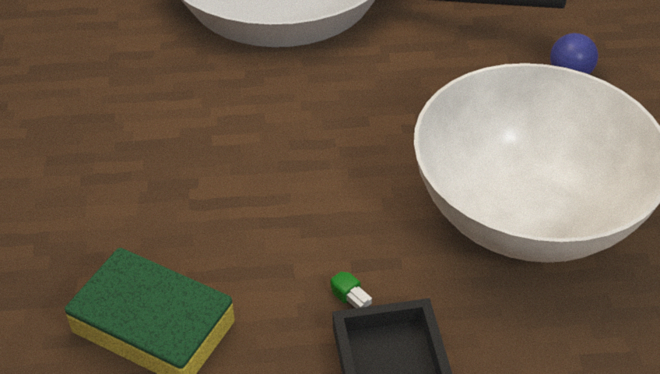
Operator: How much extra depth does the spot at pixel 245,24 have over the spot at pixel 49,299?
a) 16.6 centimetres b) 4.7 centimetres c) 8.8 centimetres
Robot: a) 16.6 centimetres
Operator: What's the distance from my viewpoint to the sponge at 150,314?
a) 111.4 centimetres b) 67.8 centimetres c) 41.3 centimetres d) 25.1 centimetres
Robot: b) 67.8 centimetres
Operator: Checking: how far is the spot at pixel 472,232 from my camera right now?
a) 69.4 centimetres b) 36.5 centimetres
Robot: a) 69.4 centimetres
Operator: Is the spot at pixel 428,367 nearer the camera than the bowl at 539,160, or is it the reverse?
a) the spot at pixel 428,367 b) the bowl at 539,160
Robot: a) the spot at pixel 428,367
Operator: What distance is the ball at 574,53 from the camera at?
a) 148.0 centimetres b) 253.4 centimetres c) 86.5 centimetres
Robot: c) 86.5 centimetres
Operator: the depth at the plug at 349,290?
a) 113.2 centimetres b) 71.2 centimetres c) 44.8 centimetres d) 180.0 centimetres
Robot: b) 71.2 centimetres
